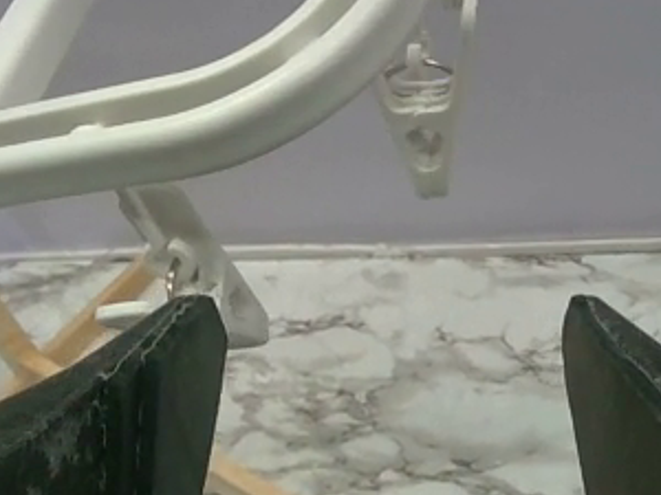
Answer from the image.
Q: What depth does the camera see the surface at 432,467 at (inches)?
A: Roughly 24.0 inches.
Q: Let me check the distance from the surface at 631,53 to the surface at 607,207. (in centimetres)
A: My estimate is 15.3 centimetres.
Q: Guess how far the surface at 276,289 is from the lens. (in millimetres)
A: 772 millimetres, roughly.
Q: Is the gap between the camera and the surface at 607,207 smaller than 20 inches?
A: No
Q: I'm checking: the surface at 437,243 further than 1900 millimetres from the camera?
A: No
